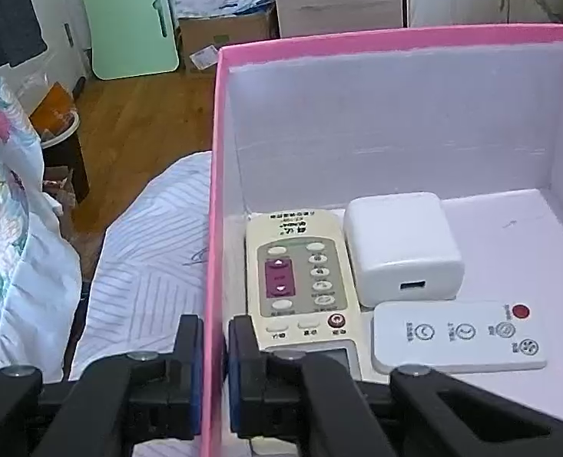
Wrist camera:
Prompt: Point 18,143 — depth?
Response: Depth: 41.0 in.

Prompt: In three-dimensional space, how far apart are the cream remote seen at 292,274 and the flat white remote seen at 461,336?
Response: Roughly 3.3 in in a straight line.

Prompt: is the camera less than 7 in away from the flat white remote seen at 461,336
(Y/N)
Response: N

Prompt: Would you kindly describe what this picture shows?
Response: Dark gripper fingers are in front of an open white box with pink edges that holds two remotes and a white block-shaped device, with a striped cloth and a wooden floor beyond it.

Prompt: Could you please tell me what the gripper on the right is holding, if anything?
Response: Nothing that can be seen

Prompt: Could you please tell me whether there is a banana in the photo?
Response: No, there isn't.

